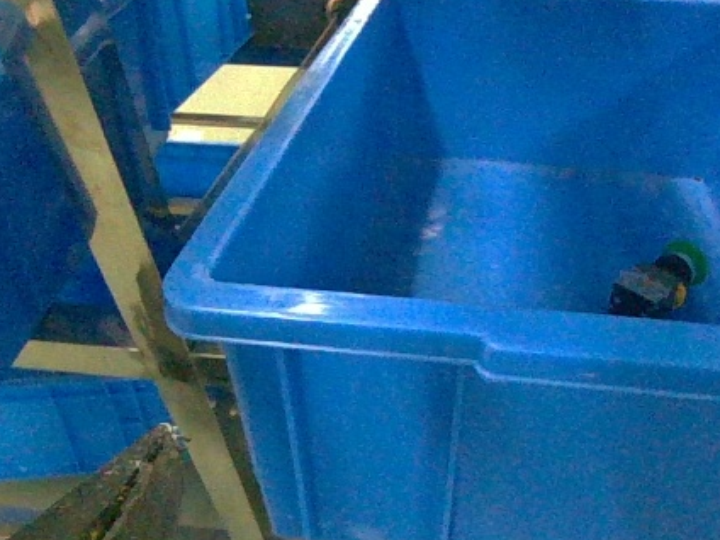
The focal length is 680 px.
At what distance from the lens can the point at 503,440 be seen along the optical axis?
10.34 inches

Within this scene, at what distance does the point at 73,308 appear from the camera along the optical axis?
523 mm

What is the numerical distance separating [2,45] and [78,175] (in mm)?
74

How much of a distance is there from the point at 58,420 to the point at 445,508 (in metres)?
0.659

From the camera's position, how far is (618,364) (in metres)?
0.214

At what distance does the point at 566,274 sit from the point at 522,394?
332 mm

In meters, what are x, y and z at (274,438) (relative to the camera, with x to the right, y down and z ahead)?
(-0.037, 0.073, 0.292)

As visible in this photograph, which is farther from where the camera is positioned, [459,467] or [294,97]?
[294,97]

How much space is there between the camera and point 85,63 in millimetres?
333

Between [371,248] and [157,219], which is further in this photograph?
[371,248]

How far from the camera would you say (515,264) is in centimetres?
56.6

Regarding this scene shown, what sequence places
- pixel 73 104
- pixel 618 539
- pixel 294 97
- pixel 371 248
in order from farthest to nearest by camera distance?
1. pixel 371 248
2. pixel 294 97
3. pixel 73 104
4. pixel 618 539

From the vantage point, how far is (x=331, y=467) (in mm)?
298

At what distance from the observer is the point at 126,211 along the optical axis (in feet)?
1.283

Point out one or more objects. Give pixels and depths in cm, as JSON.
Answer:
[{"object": "green button", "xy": [661, 282], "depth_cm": 47.3}]

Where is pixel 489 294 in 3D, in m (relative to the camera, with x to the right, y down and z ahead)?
(0.103, 0.020, 0.535)

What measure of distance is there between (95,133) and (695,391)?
29.9cm

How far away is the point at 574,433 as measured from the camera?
253 millimetres
